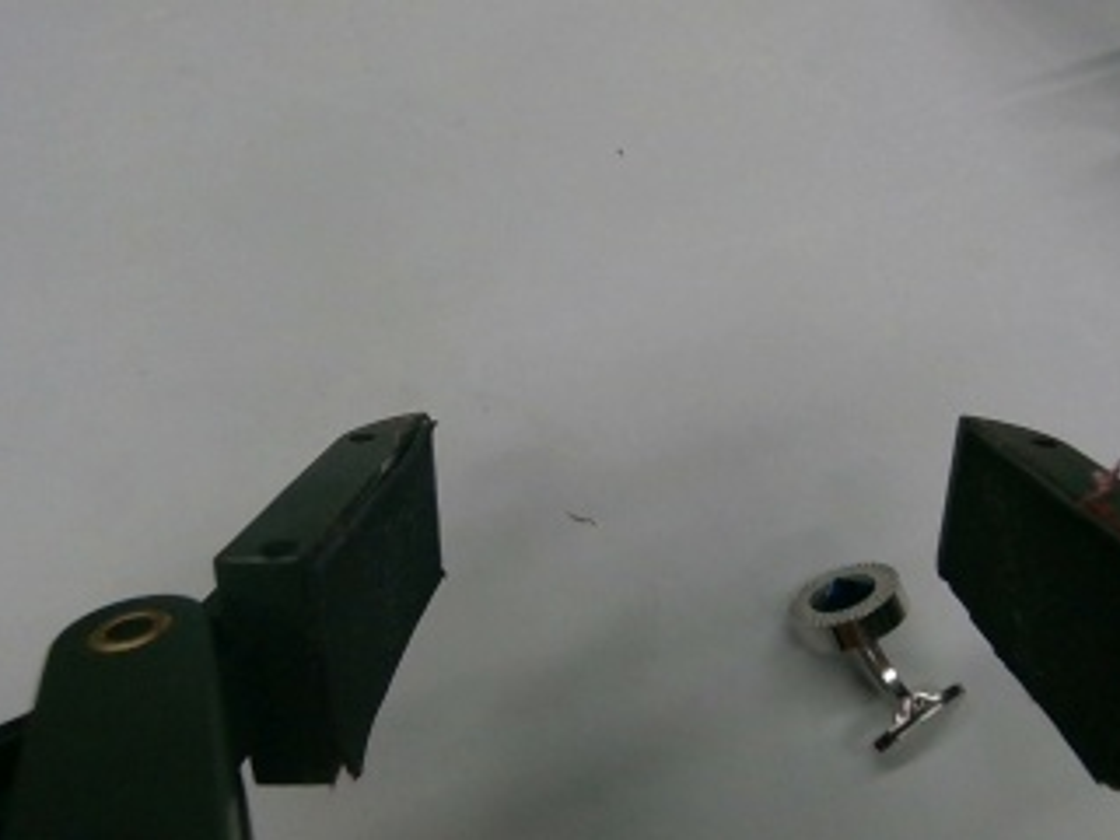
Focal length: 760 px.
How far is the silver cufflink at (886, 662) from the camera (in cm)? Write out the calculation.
Physical size ≈ 2.5 cm
Edges: (831, 576), (924, 720)
Size in the image = √((924 − 831)² + (720 − 576)²) = 171 px
Distance from the camera = focal length × physical size / size in the image = 760 × 2.5 / 171 = 11.1 cm
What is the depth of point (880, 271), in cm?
16.4
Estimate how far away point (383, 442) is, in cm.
8.9
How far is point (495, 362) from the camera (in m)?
0.15
